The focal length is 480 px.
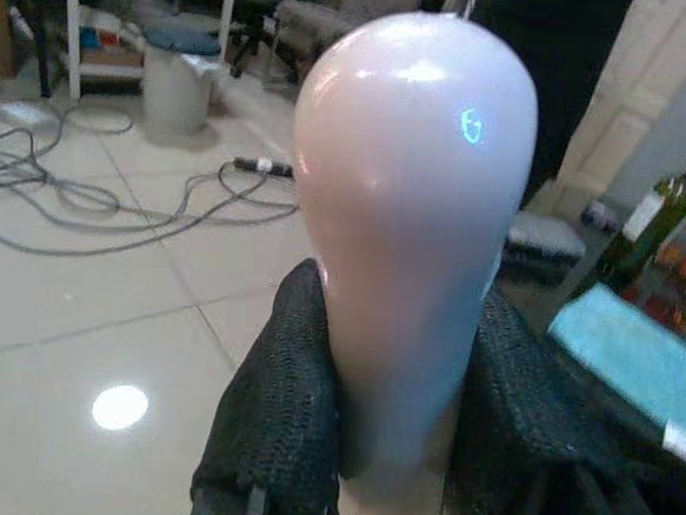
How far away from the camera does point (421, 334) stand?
58 mm

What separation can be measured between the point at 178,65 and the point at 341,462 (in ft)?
4.965

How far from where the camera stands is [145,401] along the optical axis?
0.827 meters

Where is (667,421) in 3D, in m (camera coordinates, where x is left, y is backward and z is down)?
(-0.368, -0.548, 0.186)

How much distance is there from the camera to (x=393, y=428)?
0.215 feet

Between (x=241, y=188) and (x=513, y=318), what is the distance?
54.76 inches

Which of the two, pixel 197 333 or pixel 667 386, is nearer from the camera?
pixel 667 386

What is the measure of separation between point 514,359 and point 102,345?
0.947 meters

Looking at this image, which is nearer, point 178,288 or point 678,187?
point 678,187

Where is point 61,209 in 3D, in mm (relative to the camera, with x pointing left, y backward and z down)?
(644, -1106, -109)

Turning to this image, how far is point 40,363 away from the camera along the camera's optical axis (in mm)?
825

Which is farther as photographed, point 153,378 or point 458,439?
point 153,378

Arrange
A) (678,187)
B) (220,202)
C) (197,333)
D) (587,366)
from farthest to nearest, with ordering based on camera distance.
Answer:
(220,202) → (197,333) → (678,187) → (587,366)

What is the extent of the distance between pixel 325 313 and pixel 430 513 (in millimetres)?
41

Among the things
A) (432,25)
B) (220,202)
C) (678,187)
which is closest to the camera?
(432,25)

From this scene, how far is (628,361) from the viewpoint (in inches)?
24.25

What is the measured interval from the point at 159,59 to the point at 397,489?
1535 millimetres

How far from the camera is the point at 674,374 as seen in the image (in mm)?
627

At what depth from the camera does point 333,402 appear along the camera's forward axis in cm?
6.3

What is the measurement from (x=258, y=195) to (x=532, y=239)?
34.02 inches

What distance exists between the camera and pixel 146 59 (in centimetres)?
141.2

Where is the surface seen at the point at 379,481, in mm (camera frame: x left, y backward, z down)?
(-6, -74, 34)

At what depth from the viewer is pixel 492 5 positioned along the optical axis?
2.916 feet
